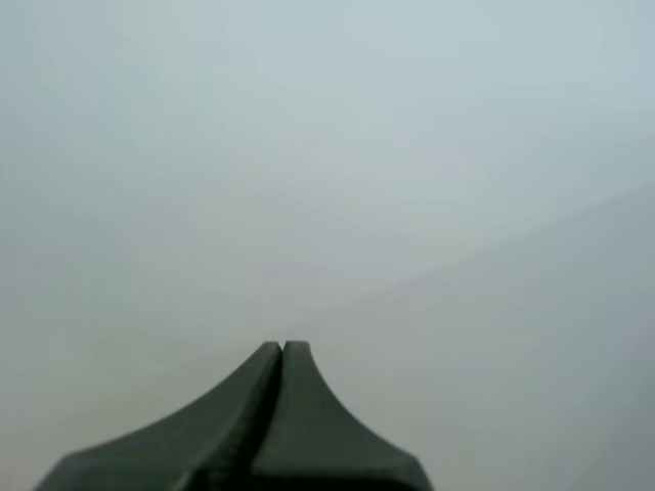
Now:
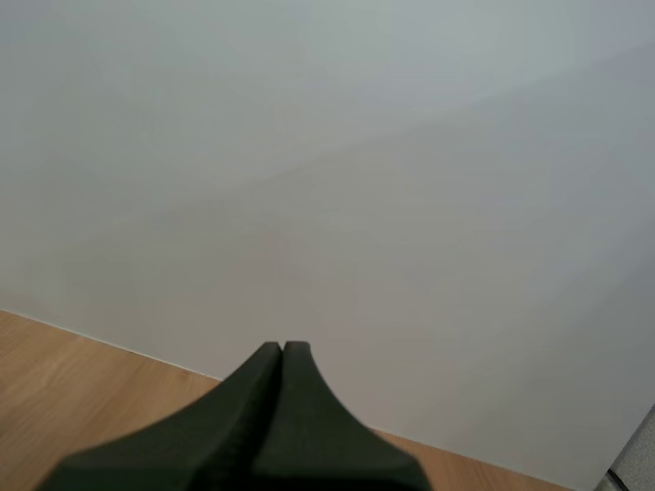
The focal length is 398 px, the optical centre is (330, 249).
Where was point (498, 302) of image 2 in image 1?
[499, 455]
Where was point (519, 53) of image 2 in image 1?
[477, 223]
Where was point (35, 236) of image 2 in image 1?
[26, 406]
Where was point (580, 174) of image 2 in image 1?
[552, 322]
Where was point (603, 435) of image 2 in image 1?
out of view
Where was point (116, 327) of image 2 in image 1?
out of view
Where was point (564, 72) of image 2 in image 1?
[518, 236]
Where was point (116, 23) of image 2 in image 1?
[134, 212]
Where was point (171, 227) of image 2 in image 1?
[166, 391]
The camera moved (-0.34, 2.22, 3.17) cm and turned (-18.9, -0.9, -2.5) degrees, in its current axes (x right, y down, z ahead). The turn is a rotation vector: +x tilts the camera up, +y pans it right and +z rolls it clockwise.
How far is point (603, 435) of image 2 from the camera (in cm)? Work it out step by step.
Same point in image 1: out of view, so can't triangulate
Depth by eye ~ 47.1 cm
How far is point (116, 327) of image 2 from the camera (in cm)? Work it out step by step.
Same point in image 1: out of view, so can't triangulate
Depth by eye ~ 46.4 cm
